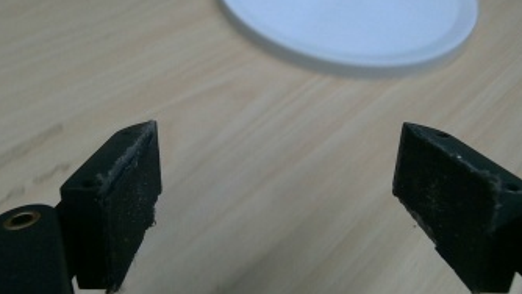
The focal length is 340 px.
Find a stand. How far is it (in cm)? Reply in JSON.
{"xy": [347, 0], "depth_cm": 25.4}
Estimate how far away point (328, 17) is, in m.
0.241
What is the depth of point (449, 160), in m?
0.078
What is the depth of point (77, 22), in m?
0.242
